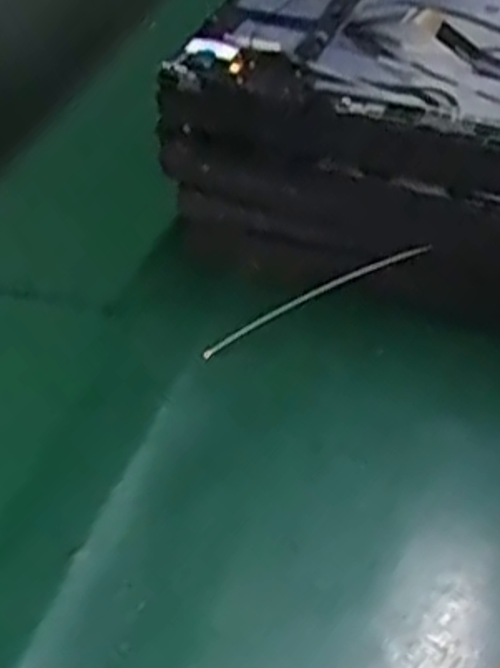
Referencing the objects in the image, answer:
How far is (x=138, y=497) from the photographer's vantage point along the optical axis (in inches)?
15.40

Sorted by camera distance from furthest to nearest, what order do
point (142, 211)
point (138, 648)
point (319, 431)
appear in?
point (142, 211) → point (319, 431) → point (138, 648)

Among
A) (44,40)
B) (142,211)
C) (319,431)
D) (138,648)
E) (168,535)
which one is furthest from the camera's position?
(44,40)

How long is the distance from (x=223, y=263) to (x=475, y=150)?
137mm

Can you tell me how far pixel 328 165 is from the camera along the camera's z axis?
435 mm

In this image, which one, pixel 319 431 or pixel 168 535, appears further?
pixel 319 431

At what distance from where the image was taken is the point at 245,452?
41.3 cm

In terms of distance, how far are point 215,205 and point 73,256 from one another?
77 mm

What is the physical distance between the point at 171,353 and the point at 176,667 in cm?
18.0

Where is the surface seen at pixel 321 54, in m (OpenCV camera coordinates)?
(0.033, -0.126, 0.459)

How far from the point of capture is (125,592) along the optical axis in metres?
0.361

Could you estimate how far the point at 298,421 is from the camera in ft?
1.409

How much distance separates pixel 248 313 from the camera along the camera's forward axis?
1.573ft

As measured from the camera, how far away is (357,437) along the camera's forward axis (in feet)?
1.381

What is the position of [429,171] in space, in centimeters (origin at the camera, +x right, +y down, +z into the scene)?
(7.5, -6.7, 41.3)

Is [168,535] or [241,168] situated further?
[241,168]

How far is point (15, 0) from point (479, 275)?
100.0 centimetres

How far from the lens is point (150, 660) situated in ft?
1.117

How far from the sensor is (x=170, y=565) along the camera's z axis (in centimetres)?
37.0

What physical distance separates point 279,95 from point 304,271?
84 mm

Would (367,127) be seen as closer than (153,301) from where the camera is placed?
Yes

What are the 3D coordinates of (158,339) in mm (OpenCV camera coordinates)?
(-44, 3, 484)
